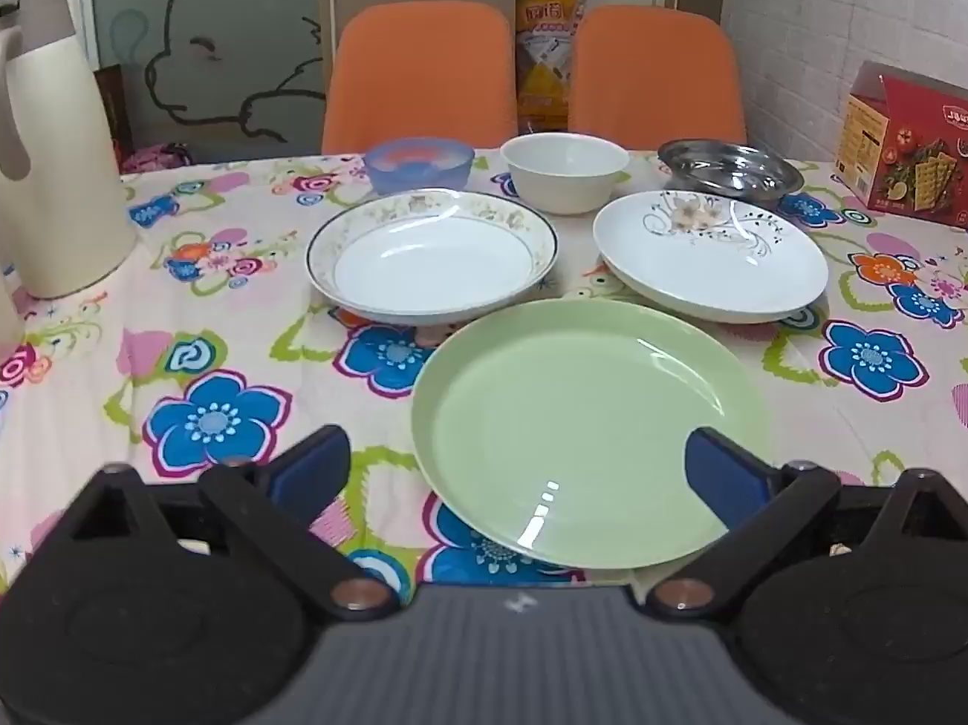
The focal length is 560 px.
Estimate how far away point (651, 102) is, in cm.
103.6
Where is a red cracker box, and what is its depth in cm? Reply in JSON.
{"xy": [926, 148], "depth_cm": 49.4}
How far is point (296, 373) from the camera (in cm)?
30.6
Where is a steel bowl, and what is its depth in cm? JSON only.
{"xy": [703, 158], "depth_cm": 54.2}
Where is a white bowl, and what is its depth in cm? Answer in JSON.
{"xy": [547, 185], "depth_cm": 45.5}
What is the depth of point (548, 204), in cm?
47.3
